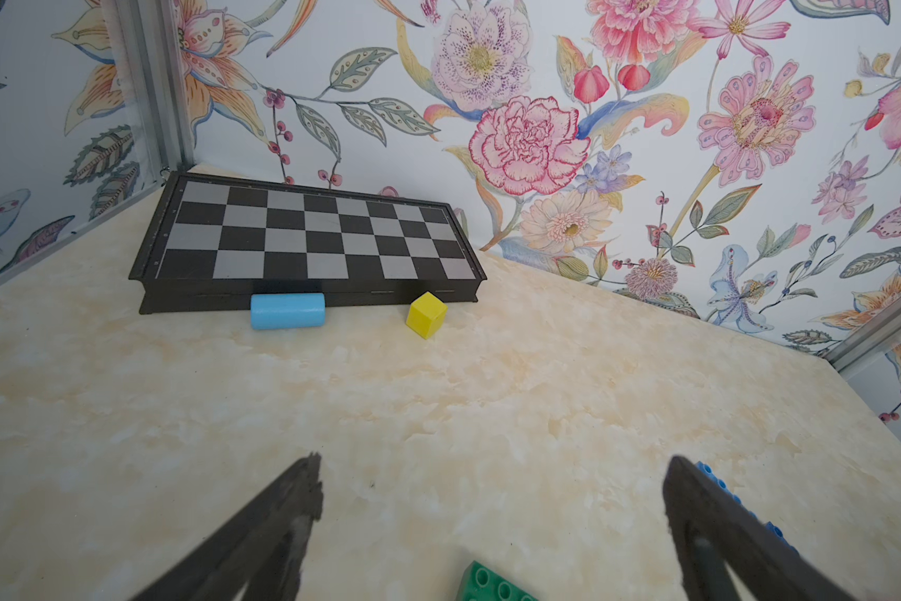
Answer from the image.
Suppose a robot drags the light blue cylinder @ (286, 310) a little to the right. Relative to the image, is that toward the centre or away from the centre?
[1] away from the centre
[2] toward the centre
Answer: 2
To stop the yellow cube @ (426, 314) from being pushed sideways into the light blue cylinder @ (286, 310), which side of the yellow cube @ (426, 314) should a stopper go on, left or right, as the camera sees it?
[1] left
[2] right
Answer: 1
